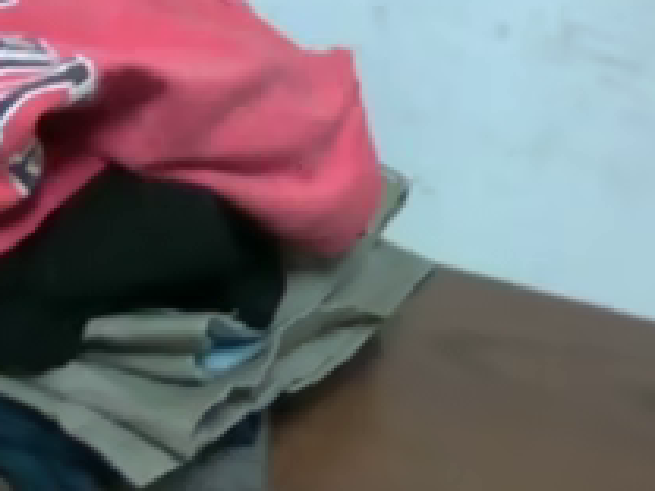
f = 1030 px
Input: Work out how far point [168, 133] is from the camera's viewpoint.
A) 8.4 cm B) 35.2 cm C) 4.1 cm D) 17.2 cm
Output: B)
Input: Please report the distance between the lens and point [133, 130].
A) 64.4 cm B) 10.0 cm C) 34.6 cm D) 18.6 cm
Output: C)
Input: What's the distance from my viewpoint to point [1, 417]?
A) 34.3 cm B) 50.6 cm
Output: A)
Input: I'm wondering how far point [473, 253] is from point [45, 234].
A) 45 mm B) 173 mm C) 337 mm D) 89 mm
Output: C)
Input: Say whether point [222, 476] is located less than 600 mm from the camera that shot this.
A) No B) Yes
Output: B)
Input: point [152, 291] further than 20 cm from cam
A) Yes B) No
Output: A)
